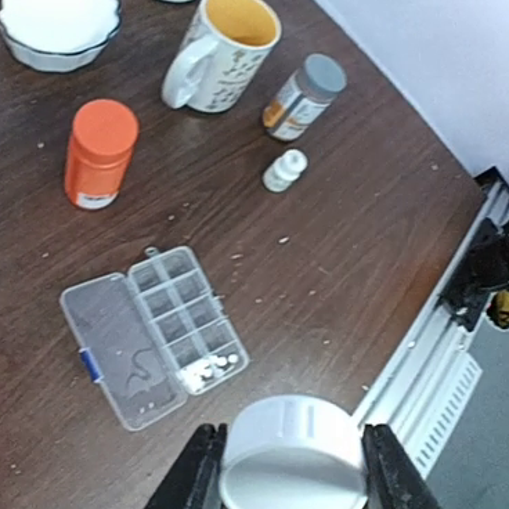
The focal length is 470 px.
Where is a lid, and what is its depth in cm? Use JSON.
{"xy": [320, 72], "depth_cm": 47.9}
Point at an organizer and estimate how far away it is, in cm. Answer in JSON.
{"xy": [159, 342], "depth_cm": 38.7}
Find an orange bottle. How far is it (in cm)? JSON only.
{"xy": [104, 125], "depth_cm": 33.8}
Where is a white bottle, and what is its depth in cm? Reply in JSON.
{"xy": [285, 169], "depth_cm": 49.0}
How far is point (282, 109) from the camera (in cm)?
51.6
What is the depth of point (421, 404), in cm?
49.4
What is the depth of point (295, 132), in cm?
54.2
